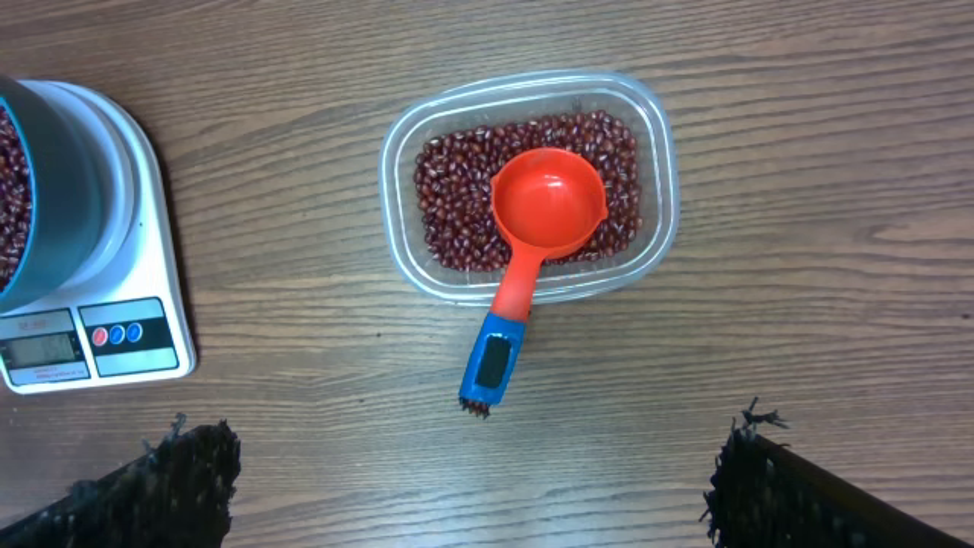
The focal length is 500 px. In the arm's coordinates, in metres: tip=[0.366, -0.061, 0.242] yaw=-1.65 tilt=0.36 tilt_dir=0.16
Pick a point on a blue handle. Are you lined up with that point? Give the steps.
Blue handle: pixel (498, 358)
Where the gripper would land: (513, 313)
Gap right in the picture ≈ -0.007 m
Gap up in the picture ≈ -0.023 m
Picture right, in the arm's axes = (cos(yaw), sin(yaw)) = (cos(-1.65), sin(-1.65)) = (-0.079, -0.997)
Picture up, in the arm's axes = (-sin(yaw), cos(yaw)) = (0.997, -0.079)
Move = gap right × picture right + gap up × picture up = -0.007 × (-0.079, -0.997) + (-0.023) × (0.997, -0.079) = (-0.022, 0.009) m
Target = tip + move = (0.366, -0.061) + (-0.022, 0.009) = (0.344, -0.052) m
Distance to move = √((-0.022)² + 0.009²) = 0.024 m
Lined up (within 0.02 m)? 0.024 ≥ 0.02, so no
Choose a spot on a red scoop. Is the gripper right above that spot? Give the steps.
Red scoop: pixel (544, 206)
Where the gripper would land: (513, 313)
Gap right in the picture ≈ 0.017 m
Gap up in the picture ≈ 0.057 m
Picture right, in the arm's axes = (cos(yaw), sin(yaw)) = (cos(-1.65), sin(-1.65)) = (-0.079, -0.997)
Picture up, in the arm's axes = (-sin(yaw), cos(yaw)) = (0.997, -0.079)
Move = gap right × picture right + gap up × picture up = 0.017 × (-0.079, -0.997) + 0.057 × (0.997, -0.079) = (0.055, -0.021) m
Target = tip + move = (0.366, -0.061) + (0.055, -0.021) = (0.421, -0.082) m
Distance to move = √(0.055² + (-0.021)²) = 0.059 m
Lined up (within 0.02 m)? 0.059 ≥ 0.02, so no
